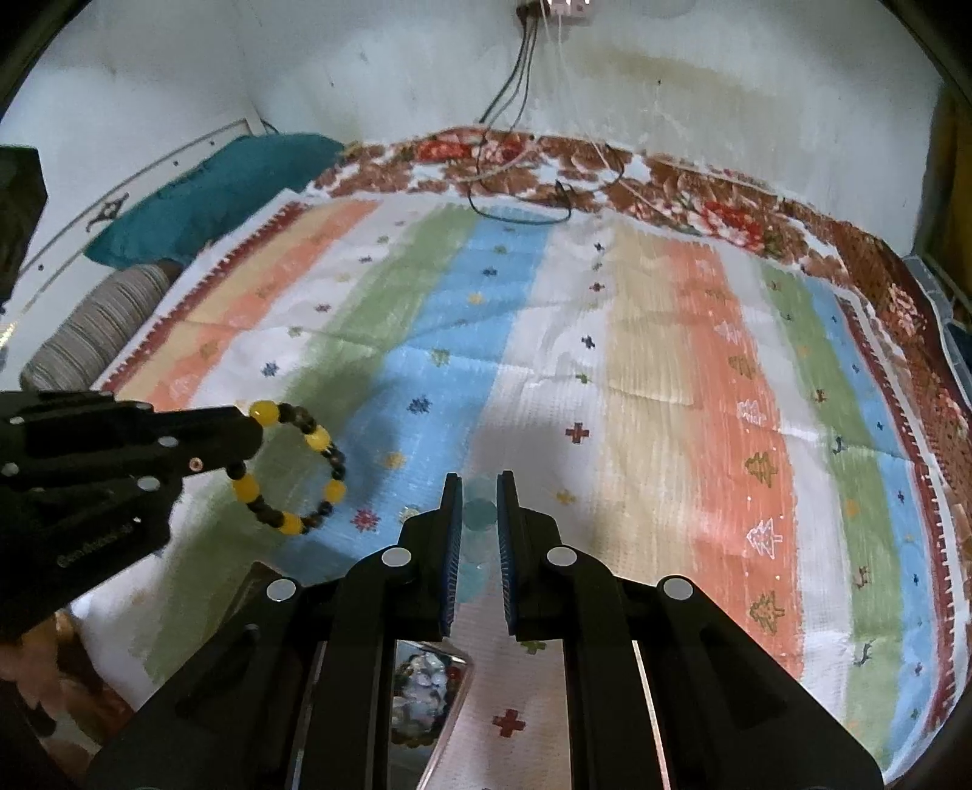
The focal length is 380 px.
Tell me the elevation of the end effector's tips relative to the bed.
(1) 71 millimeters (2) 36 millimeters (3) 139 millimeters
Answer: (3)
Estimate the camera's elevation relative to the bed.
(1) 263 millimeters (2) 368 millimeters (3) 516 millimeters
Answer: (1)
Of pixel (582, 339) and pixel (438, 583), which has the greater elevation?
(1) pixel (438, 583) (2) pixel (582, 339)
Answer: (1)
